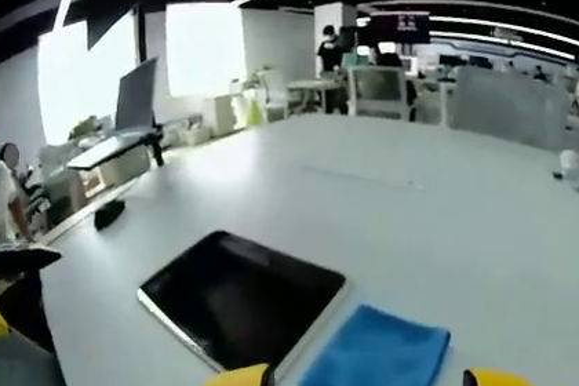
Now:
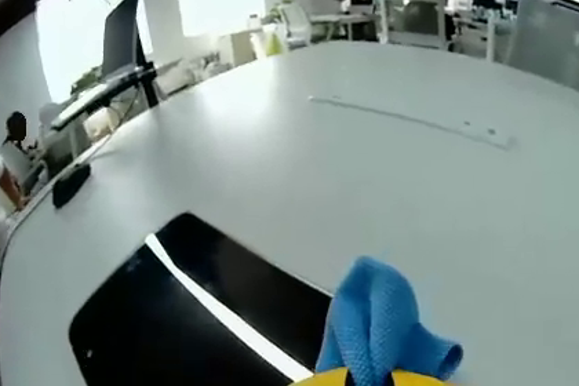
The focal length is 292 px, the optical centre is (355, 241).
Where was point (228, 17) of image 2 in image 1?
[211, 80]
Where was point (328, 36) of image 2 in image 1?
[304, 103]
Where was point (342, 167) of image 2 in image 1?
[306, 208]
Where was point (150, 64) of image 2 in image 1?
[159, 126]
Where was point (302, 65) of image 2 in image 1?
[282, 137]
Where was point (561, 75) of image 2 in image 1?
[495, 128]
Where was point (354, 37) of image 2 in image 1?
[328, 105]
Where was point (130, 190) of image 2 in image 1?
[165, 220]
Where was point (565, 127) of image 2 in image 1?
[476, 171]
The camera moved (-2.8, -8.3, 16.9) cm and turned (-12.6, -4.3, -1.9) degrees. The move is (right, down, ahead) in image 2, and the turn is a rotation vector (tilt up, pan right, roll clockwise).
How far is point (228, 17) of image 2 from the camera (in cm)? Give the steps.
In image 1: (211, 80)
Lens distortion: too large to triangulate
Depth ≈ 344.4 cm
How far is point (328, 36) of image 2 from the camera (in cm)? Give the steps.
In image 1: (304, 103)
Lens distortion: too large to triangulate
Depth ≈ 299.5 cm
